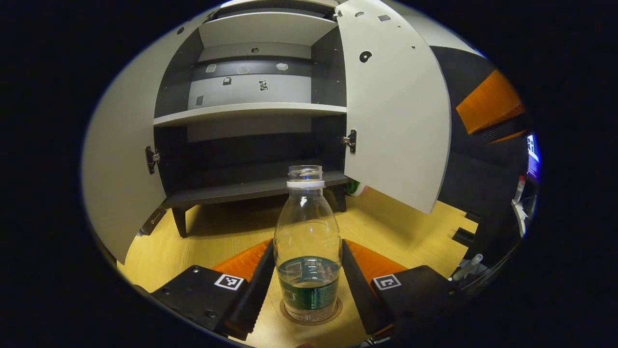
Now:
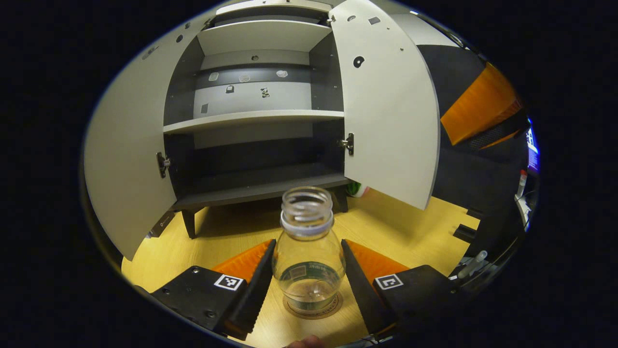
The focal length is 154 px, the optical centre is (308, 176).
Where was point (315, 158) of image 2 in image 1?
[312, 155]
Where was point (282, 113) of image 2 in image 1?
[281, 105]
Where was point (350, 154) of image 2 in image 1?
[352, 152]
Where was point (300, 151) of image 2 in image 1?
[297, 147]
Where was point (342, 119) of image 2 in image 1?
[344, 114]
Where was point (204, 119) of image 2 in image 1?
[198, 111]
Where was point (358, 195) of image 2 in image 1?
[356, 193]
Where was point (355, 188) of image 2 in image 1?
[353, 187]
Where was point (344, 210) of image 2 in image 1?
[343, 210]
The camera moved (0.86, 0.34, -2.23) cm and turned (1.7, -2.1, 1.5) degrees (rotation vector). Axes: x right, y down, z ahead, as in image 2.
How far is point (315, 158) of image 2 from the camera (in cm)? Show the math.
In image 1: (312, 155)
Lens distortion: small
Corrected for the turn = (312, 155) rotated by (-1.7, 2.1, -1.5) degrees = (317, 159)
Disparity in x = 317 − 315 = 2 px, too small to triangulate
Estimated depth ≈ 62.3 cm
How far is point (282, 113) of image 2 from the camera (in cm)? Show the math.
In image 1: (281, 105)
Lens distortion: too large to triangulate
Estimated depth ≈ 29.9 cm
